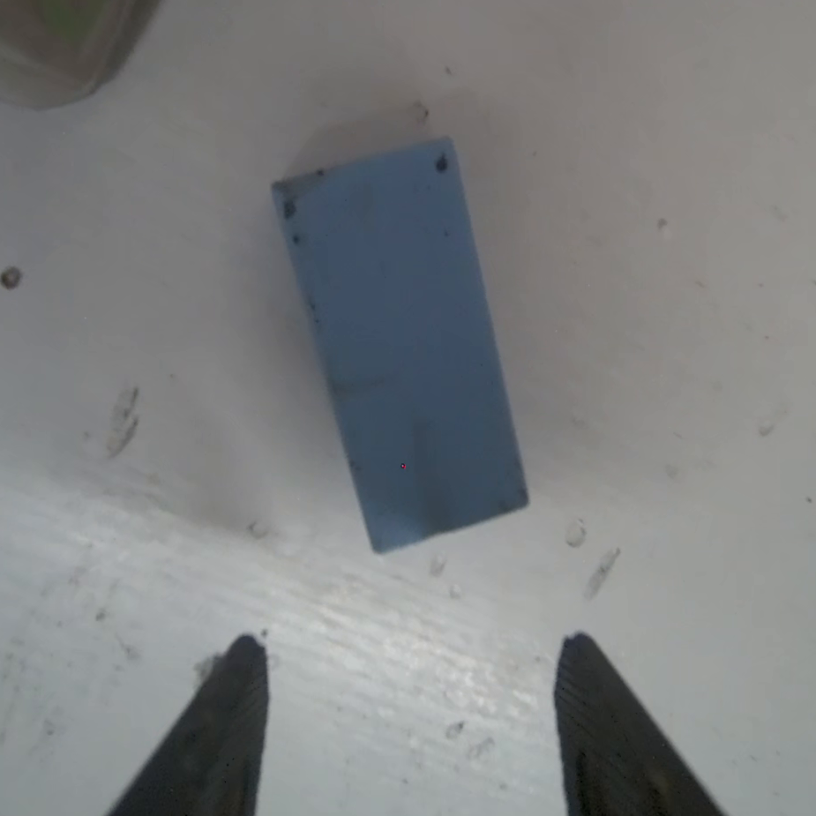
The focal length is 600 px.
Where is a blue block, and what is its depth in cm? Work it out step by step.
Pixel: (374, 219)
Endpoints: (360, 161), (463, 526)
Size in the image = √((463 − 360)² + (526 − 161)²) = 379 px
Physical size ≈ 5.9 cm
Depth = focal length × physical size / size in the image = 600 × 5.9 / 379 = 9.3 cm
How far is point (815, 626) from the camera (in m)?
0.136
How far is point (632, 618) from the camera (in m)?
0.128
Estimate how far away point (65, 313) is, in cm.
10.0
